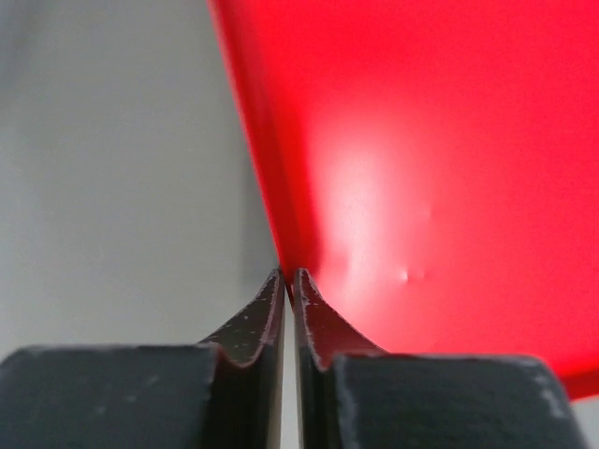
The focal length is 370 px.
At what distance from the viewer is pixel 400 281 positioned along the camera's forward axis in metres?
0.159

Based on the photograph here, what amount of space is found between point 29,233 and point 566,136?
0.697ft

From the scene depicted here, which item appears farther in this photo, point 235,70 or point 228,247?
point 228,247

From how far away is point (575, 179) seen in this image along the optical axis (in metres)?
0.150

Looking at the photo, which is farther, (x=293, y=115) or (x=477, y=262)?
(x=477, y=262)

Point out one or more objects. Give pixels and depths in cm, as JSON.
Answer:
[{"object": "flat red lid", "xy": [421, 187], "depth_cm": 14.5}]

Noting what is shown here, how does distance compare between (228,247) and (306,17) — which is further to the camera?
(228,247)

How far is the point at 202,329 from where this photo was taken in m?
0.159

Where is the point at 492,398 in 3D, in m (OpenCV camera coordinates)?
(0.017, 0.015, 0.031)

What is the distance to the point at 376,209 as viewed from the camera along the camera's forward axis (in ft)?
0.480

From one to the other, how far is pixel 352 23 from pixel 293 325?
9.9cm

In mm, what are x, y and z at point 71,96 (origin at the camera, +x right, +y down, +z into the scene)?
(-78, -45, 123)

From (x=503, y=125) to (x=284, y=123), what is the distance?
0.274 ft

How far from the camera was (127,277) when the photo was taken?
148mm

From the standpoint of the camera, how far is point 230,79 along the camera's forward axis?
125 mm

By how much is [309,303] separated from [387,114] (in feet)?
0.248

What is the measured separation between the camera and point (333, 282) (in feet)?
0.510

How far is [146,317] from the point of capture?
0.509 ft
